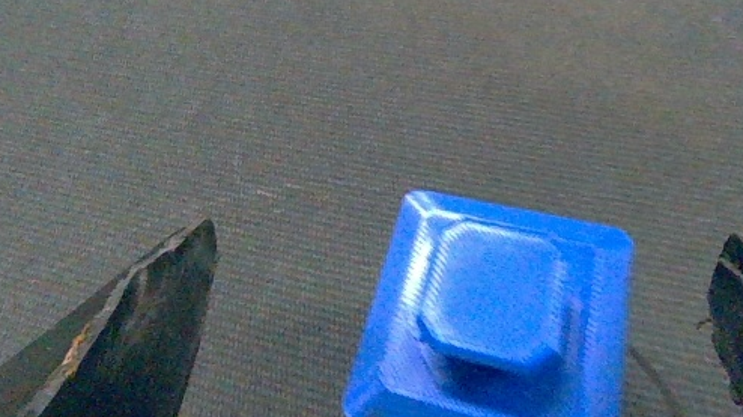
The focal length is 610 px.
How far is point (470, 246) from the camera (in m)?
0.103
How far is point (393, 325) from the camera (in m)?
0.104
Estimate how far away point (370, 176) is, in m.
0.214
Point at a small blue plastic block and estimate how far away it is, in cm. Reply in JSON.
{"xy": [491, 362], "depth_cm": 9.0}
